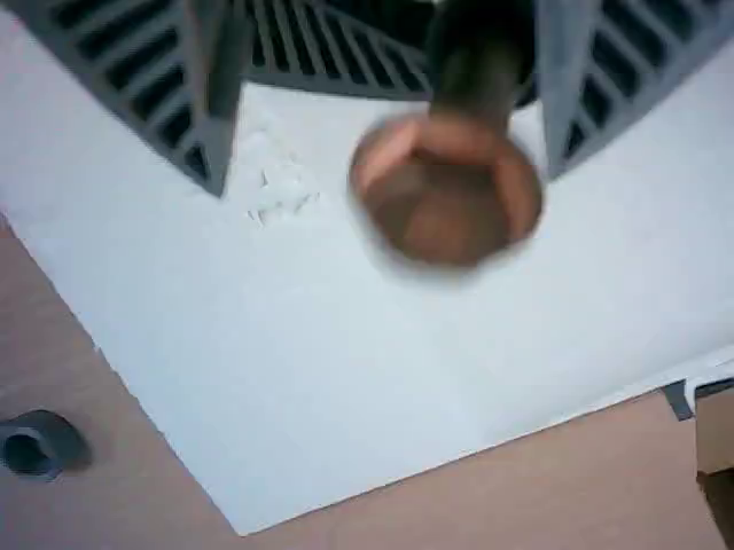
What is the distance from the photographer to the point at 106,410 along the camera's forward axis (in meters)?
0.29

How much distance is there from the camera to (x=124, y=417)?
0.954ft

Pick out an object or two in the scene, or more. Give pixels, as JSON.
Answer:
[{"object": "bolt", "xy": [446, 199]}]

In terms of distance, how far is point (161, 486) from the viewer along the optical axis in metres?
0.29

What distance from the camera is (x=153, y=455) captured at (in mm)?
292

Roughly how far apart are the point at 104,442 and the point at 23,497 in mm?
48

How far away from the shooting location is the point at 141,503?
0.29 meters

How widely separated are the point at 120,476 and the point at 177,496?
3.3 cm

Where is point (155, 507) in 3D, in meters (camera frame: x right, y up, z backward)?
(-0.110, -0.132, -0.289)

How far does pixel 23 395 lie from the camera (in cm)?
28.6

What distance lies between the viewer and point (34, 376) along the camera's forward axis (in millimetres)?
286

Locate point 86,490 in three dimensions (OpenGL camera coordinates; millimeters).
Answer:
(-146, -121, -284)

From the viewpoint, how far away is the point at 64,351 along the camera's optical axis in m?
0.29
